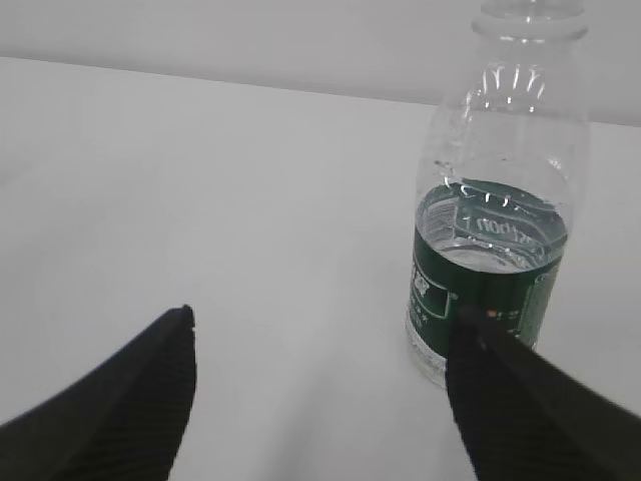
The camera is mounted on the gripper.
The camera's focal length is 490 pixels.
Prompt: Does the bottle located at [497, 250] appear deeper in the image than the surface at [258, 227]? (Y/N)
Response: N

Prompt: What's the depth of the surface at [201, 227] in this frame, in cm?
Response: 33.8 cm

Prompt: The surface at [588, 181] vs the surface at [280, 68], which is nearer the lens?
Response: The surface at [588, 181]

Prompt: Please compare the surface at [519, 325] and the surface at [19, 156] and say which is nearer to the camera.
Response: The surface at [519, 325]

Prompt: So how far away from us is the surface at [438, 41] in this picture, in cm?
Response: 45.3 cm

